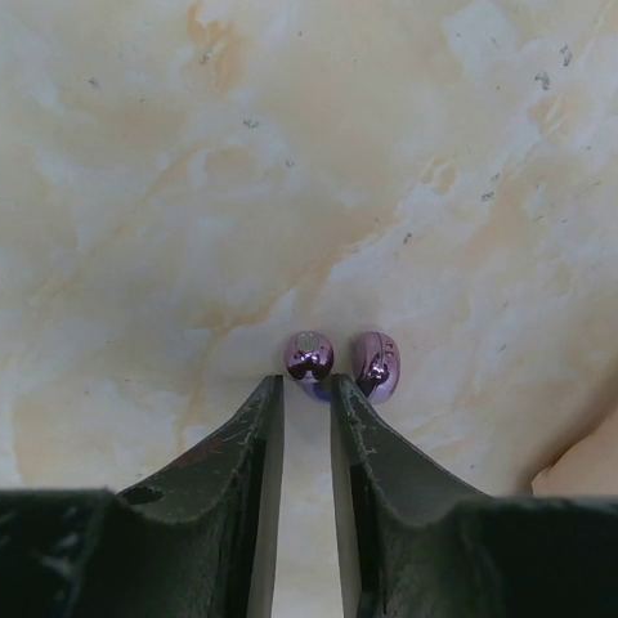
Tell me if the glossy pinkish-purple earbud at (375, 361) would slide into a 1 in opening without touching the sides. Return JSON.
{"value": true}
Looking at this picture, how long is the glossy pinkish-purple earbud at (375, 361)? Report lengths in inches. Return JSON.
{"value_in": 0.7}
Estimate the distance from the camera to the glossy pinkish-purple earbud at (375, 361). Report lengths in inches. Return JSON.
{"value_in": 5.7}
